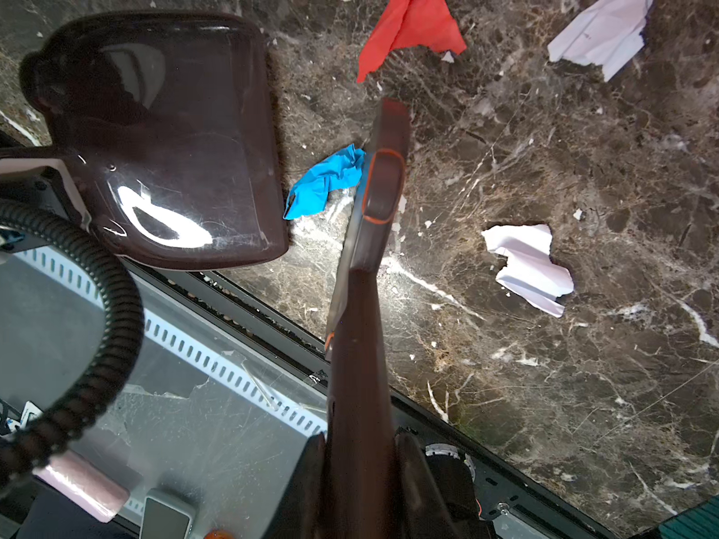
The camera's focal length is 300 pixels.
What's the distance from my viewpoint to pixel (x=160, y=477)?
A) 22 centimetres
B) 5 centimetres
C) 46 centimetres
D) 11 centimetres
C)
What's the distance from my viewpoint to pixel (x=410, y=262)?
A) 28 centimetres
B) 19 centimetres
A)
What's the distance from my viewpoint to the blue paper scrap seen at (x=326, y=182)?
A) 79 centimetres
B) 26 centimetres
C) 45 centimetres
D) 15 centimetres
B)
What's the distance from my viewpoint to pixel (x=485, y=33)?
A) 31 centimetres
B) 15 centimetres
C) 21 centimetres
C)
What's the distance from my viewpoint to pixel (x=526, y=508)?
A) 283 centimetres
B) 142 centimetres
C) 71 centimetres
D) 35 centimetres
D)
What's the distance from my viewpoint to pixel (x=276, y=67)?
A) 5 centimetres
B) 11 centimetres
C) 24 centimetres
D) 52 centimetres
C)
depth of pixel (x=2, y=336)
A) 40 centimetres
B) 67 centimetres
A)
